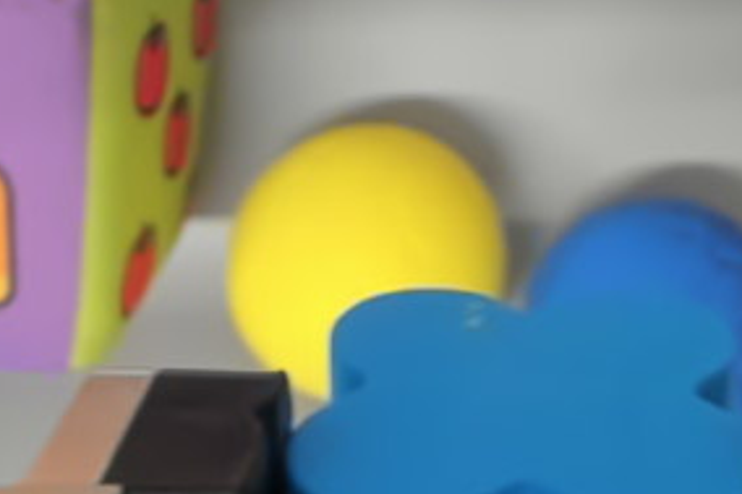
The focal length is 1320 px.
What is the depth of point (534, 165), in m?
0.322
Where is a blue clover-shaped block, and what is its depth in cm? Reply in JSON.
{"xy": [526, 490], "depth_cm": 9.8}
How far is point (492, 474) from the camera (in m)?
0.098
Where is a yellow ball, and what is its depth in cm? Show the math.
Position in the image: (369, 210)
Edge pixels: (234, 317), (474, 173)
Size in the image = √((474 - 234)² + (317 - 173)²) = 280 px
True size ≈ 5.9 cm
Distance = focal length · true size / size in the image = 1320 · 5.9 / 280 = 27.8 cm
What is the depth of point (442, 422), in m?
0.105
